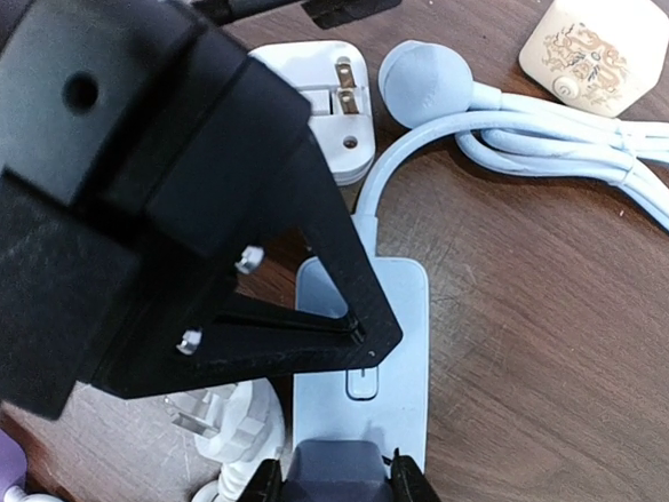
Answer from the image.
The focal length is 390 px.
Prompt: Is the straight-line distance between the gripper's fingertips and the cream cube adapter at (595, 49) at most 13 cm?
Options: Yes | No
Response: No

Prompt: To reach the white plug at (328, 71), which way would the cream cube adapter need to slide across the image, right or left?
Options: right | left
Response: left

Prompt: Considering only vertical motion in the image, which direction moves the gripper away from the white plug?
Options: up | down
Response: down

